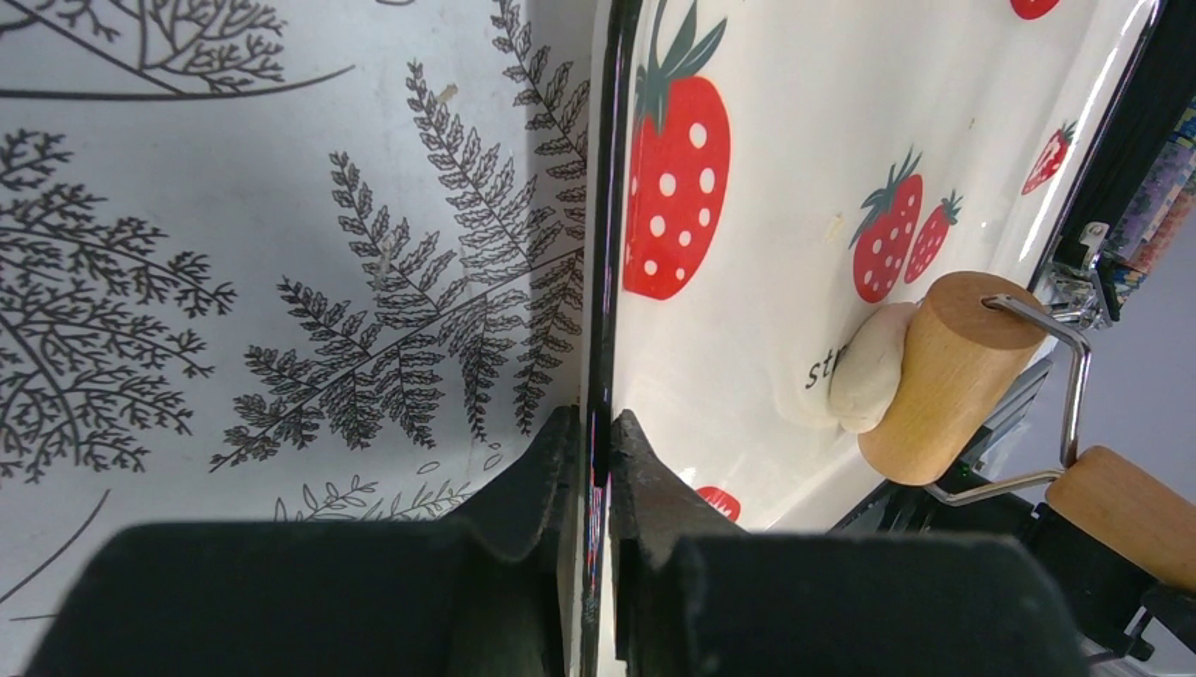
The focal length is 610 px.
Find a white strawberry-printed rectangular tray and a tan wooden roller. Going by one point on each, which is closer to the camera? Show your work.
White strawberry-printed rectangular tray: at (861, 134), depth ≈ 18.3 cm
Tan wooden roller: at (1110, 499), depth ≈ 20.6 cm
Comparison: 18.3 < 20.6
Answer: white strawberry-printed rectangular tray
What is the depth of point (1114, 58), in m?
0.322
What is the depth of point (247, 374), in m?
0.095
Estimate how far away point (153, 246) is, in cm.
7.9
